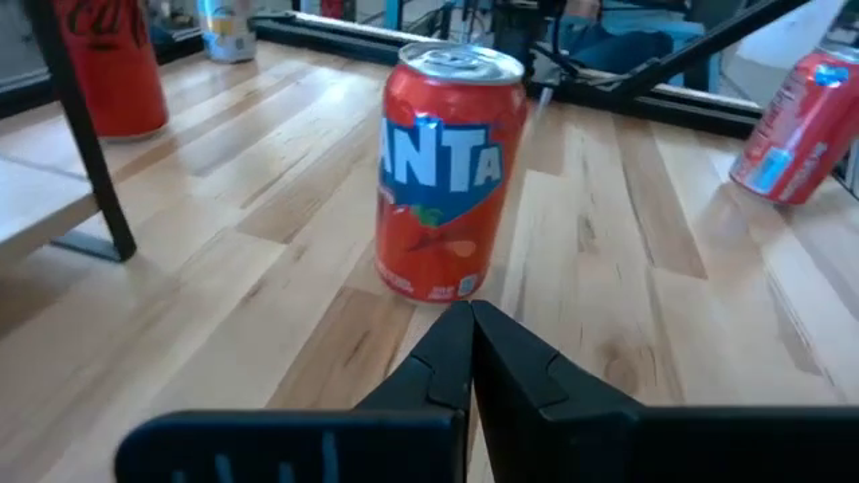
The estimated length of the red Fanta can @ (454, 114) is 12.3cm.
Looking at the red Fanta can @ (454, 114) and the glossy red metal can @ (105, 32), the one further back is the glossy red metal can.
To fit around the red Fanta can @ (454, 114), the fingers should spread 6.1cm.
